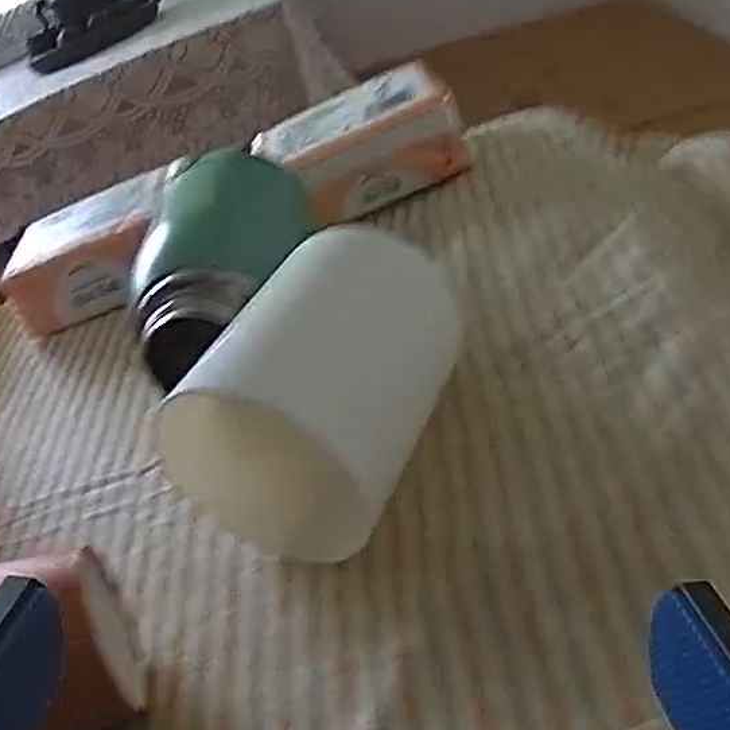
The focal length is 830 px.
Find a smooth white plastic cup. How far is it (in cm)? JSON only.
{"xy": [292, 433], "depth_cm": 22.5}
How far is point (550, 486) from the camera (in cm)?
25.0
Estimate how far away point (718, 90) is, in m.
1.187
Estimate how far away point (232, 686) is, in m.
0.235
